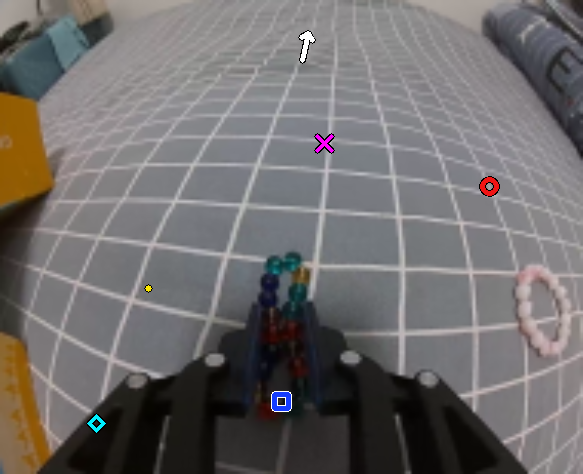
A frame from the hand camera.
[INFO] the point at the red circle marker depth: 6.9 inches.
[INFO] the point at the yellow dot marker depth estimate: 5.0 inches.
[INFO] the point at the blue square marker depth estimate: 3.7 inches.
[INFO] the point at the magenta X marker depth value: 7.6 inches.
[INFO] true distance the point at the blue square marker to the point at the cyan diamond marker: 3.1 inches.
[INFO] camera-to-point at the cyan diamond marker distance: 1.5 inches.
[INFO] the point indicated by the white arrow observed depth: 15.5 inches.
